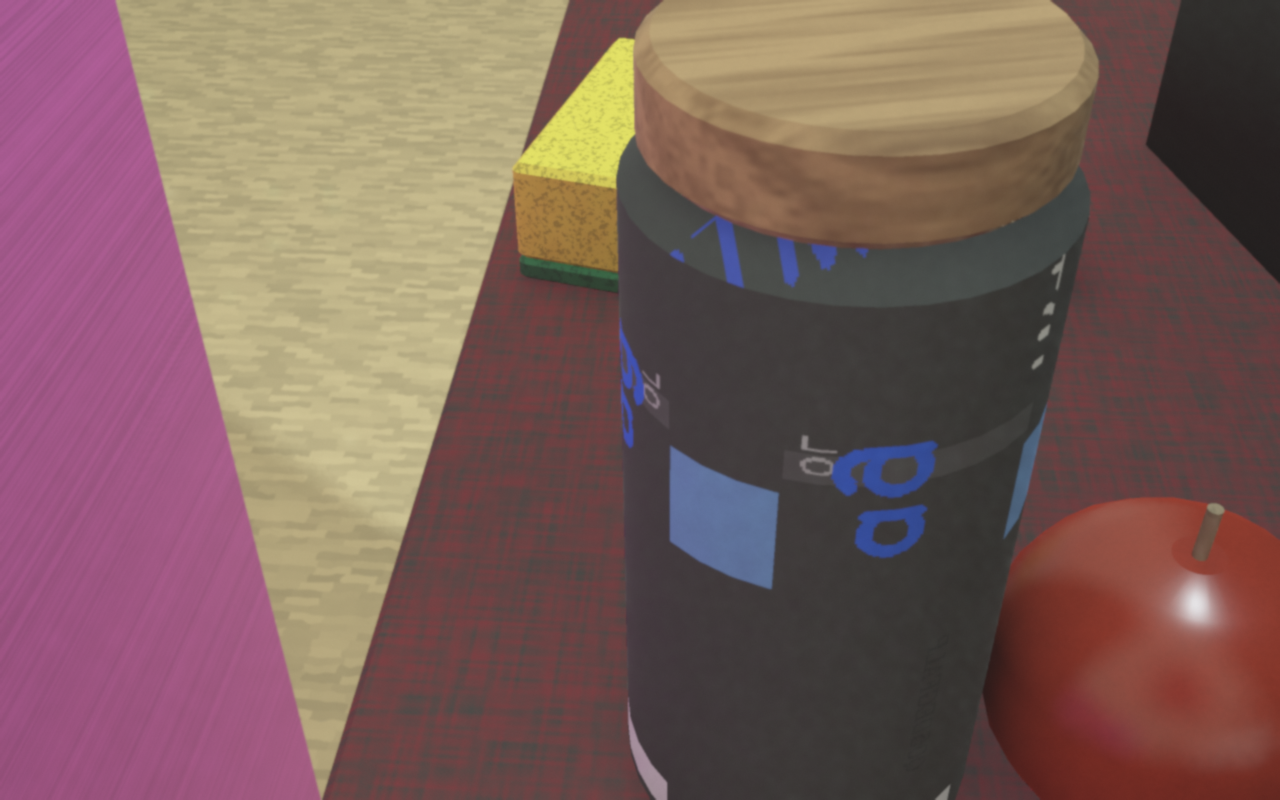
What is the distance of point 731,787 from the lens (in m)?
0.219

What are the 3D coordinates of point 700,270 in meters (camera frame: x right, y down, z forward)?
(0.007, -0.015, 0.163)

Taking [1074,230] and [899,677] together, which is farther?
[899,677]

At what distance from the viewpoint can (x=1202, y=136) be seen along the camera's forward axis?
40.7 cm

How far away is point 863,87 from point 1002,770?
0.486ft

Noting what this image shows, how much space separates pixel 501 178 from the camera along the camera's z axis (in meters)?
2.173

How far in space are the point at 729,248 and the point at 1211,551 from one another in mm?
107

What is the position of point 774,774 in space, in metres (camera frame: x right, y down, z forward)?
(0.021, 0.058, 0.213)

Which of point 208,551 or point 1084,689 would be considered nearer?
point 1084,689

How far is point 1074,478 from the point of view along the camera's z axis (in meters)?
0.316

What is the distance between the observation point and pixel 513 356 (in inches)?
13.95

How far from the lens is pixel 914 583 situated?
18.7 cm

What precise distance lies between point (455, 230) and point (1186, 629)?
1899mm

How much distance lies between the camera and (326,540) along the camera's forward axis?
1.537 meters

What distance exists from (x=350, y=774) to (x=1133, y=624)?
0.462 ft

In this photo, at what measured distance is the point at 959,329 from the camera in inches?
6.33

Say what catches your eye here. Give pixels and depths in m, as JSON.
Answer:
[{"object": "jar", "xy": [835, 376], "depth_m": 0.164}]

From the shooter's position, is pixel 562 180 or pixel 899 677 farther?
pixel 562 180
